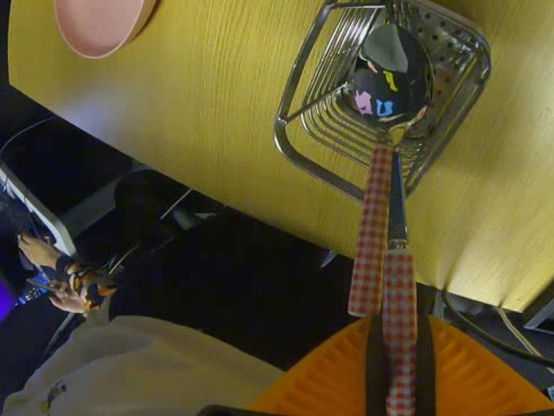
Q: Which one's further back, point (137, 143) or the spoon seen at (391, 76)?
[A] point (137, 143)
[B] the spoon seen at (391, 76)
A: [A]
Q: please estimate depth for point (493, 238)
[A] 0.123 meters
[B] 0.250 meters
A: [B]
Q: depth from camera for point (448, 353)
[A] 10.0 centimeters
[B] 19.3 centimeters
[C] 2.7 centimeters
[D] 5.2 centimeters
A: [A]
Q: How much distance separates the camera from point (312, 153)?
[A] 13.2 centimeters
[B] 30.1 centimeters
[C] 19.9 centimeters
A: [B]
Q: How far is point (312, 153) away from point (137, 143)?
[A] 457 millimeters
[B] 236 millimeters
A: [B]
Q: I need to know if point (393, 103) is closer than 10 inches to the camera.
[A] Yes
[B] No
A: [A]
